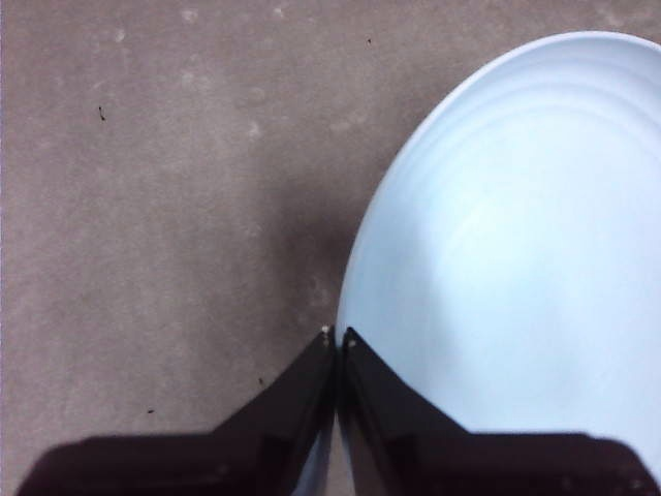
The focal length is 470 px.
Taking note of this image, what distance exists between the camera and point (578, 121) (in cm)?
16.9

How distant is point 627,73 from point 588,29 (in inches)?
12.15

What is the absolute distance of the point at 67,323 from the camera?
0.337m

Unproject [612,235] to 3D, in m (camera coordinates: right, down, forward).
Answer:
(0.106, -0.005, 0.182)

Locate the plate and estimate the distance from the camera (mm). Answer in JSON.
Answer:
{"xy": [517, 259], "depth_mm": 172}

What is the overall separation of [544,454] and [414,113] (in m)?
0.365

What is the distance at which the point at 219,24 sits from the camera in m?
0.440

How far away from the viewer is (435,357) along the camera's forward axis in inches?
6.51

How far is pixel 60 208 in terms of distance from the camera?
373 millimetres

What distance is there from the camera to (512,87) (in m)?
0.155

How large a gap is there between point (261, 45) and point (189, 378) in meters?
0.295

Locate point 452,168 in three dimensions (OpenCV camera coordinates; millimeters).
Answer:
(38, -27, 157)

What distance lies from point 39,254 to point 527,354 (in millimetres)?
351

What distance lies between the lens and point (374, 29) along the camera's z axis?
427 millimetres

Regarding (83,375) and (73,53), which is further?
(73,53)

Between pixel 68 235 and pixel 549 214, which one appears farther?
pixel 68 235

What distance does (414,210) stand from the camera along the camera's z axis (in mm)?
154

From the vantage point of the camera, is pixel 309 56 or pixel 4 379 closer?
pixel 4 379
